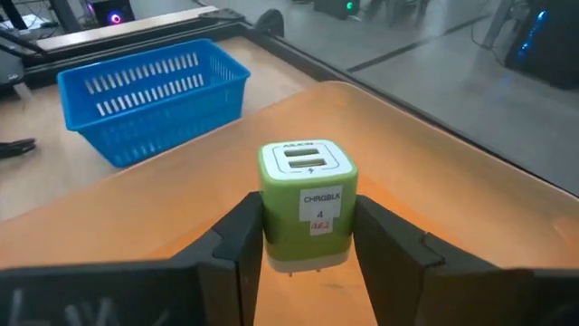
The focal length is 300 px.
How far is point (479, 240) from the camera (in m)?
0.187
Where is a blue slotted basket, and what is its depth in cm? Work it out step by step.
Location: (185, 96)
Edge pixels: (66, 125), (245, 83)
Span in pixels = √((245 − 66)² + (125 − 83)²) = 184 px
Actual span ≈ 14.4 cm
Distance = focal length × actual span / span in pixels = 300 × 14.4 / 184 = 23.5 cm
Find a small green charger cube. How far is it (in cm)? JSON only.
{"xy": [308, 170], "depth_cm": 9.3}
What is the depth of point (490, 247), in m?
0.182
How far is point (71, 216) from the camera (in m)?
0.158
